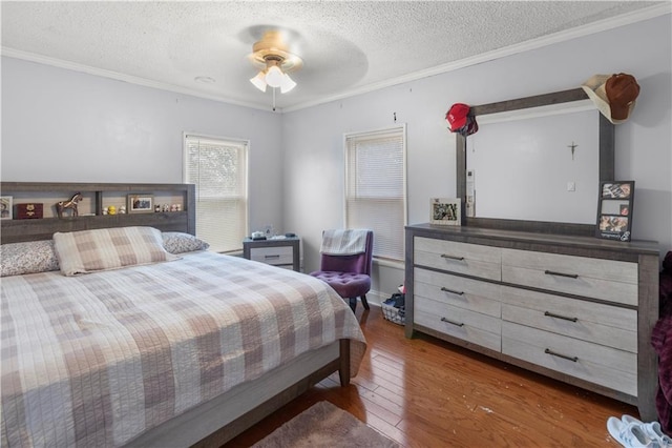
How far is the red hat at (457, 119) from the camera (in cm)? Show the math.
Endpoints: (457, 102), (457, 132)
True size ≈ 25.4 cm
Size in pixels = 132 − 102 = 30 px
Focal length ≈ 340 px
Distance = focal length × true size / size in pixels = 340 × 25.4 / 30 = 287.9 cm
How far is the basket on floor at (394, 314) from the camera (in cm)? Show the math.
Endpoints: (381, 309), (405, 319)
True size ≈ 25.3 cm
Size in pixels = √((405 − 381)² + (319 − 309)²) = 26 px
Distance = focal length × true size / size in pixels = 340 × 25.3 / 26 = 330.8 cm
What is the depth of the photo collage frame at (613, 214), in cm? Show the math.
Endpoints: (617, 180), (613, 239)
True size ≈ 39.2 cm
Size in pixels = √((617 − 613)² + (239 − 180)²) = 59 px
Distance = focal length × true size / size in pixels = 340 × 39.2 / 59 = 225.9 cm
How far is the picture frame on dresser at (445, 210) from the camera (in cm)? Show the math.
Endpoints: (430, 211), (461, 211)
True size ≈ 28.9 cm
Size in pixels = 461 − 430 = 31 px
Distance = focal length × true size / size in pixels = 340 × 28.9 / 31 = 317.0 cm
